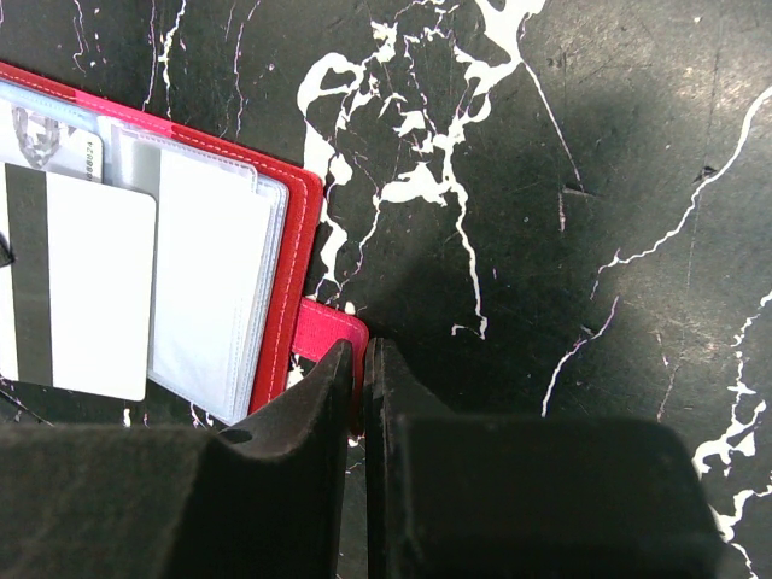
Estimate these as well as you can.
Query: tool tip to the credit card @ 39,141, distance please
Result: 13.8cm
Query: In which direction and by how much should the end effector translate sideways to align with the outer red cover @ 304,208?
Result: Left 1.6cm
Query: If the end effector travels 5.6cm straight along where it's pointed, does it stop short of the outer red cover @ 304,208? Reply YES or NO.
Result: NO
